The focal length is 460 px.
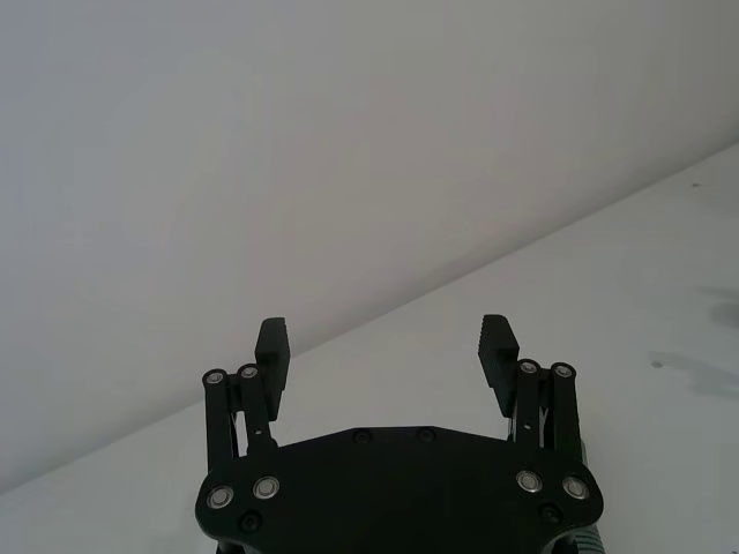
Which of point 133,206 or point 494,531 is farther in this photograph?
point 133,206

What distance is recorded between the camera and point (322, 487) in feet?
0.319

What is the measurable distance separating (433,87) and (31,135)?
0.288m

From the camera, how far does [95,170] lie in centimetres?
27.9

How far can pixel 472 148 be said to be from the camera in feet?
1.400

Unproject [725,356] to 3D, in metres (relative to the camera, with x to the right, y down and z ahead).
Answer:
(0.239, 0.052, 0.301)

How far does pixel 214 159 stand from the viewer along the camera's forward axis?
0.313m

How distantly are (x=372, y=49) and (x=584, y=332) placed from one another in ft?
0.871

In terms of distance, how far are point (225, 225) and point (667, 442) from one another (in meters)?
0.312

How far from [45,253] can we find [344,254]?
0.707ft

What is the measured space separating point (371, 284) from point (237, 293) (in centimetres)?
12.4

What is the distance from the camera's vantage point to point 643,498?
222 millimetres

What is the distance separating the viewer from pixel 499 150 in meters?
0.445

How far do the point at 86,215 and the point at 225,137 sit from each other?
0.102m

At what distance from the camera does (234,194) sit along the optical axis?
0.329 meters

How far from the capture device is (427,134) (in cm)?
39.6

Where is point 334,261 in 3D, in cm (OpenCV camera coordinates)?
(-2.9, -1.5, 39.4)

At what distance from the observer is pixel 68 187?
0.276 metres

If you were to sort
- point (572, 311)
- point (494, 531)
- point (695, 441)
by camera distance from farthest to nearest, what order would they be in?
point (572, 311)
point (695, 441)
point (494, 531)

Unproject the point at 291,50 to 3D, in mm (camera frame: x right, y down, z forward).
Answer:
(-54, -160, 315)

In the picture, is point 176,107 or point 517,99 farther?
point 517,99

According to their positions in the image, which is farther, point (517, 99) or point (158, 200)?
point (517, 99)

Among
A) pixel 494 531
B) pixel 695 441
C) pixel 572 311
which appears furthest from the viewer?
pixel 572 311
